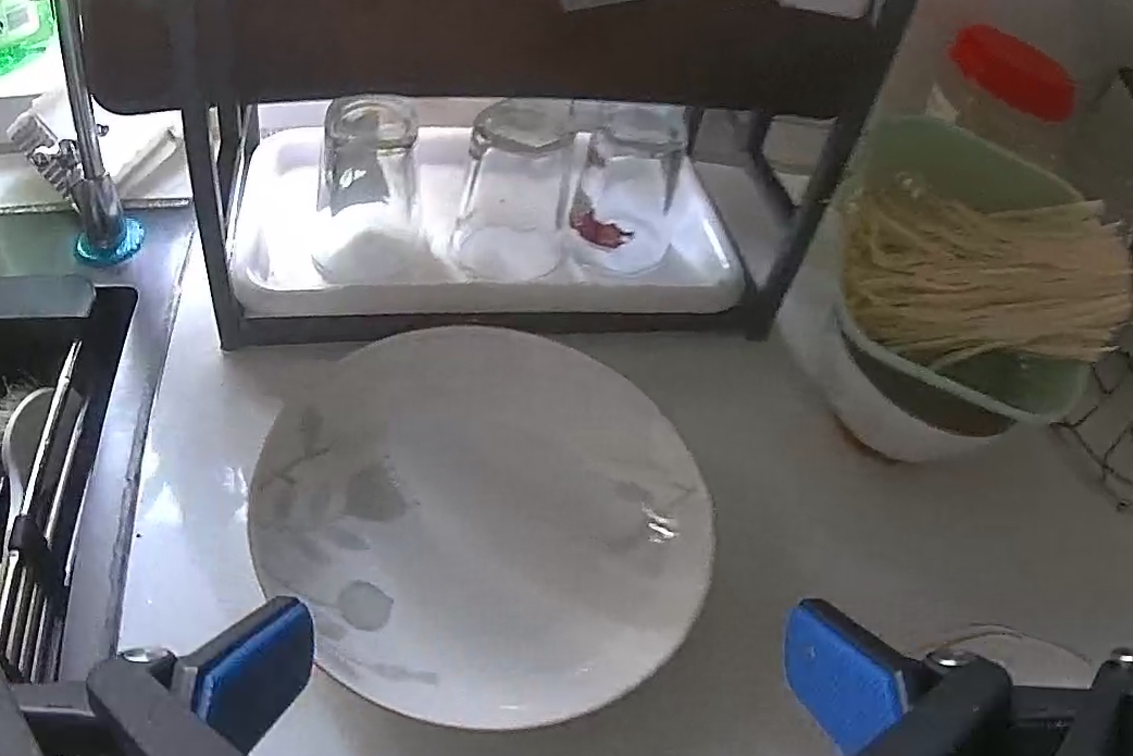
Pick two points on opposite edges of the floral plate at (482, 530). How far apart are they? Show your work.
Actual size ≈ 18.3 cm
Edge pixels: (247, 529), (713, 529)
Size in the image = 713 - 247 = 466 px
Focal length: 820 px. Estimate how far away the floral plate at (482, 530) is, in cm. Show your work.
Depth = focal length * actual size / size in the image = 820 * 18.3 / 466 = 32.2 cm
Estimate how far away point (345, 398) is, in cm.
34.3
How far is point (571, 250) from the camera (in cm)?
43.6
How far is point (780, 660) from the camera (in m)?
0.331
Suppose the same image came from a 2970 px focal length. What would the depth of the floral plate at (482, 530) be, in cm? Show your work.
Depth = focal length * actual size / size in the image = 2970 * 18.3 / 466 = 116.6 cm
